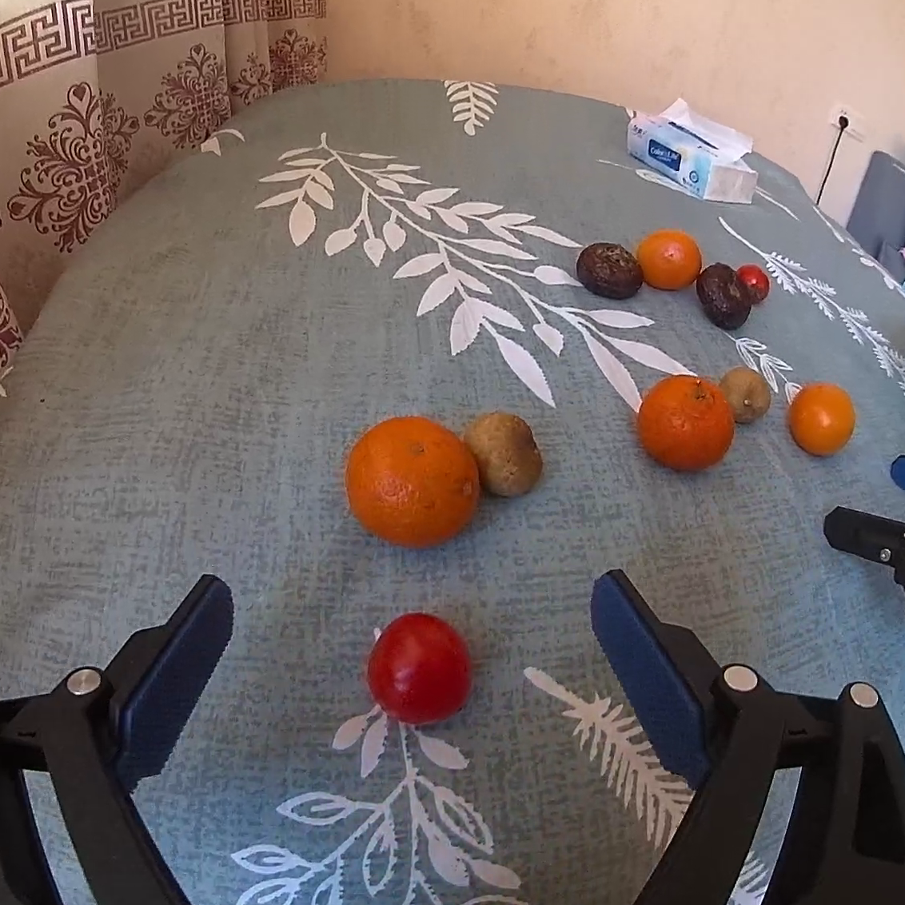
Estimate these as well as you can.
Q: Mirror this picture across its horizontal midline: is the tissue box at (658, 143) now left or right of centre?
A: right
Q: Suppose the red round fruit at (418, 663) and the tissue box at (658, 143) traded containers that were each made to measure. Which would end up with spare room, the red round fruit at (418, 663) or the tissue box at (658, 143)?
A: the red round fruit
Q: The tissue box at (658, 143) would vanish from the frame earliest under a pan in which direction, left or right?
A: left
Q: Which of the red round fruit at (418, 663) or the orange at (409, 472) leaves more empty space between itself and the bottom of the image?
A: the orange
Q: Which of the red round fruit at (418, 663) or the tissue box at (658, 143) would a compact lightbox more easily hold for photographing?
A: the red round fruit
